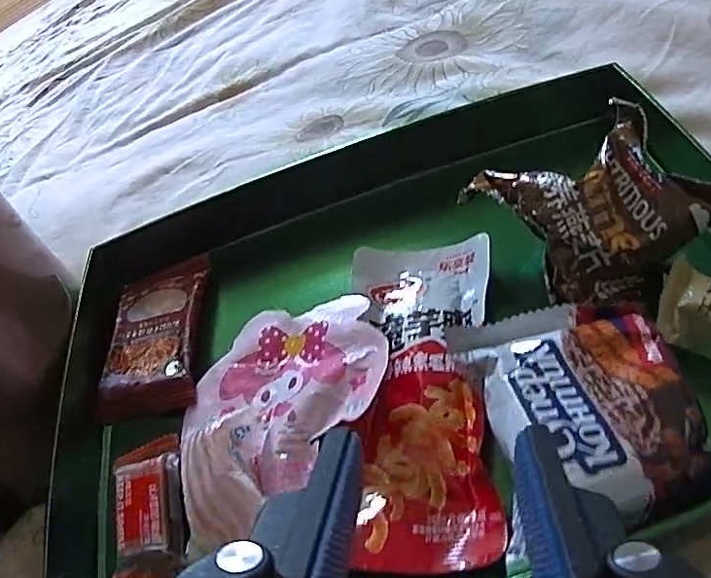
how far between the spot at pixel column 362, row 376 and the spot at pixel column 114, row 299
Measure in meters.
0.174 meters
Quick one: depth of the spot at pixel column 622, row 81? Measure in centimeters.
26.9 centimeters
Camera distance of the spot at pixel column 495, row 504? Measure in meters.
0.179 meters
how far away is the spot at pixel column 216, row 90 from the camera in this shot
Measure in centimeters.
47.3 centimeters
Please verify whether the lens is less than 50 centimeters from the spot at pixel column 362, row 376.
Yep
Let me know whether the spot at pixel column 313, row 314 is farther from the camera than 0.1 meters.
Yep
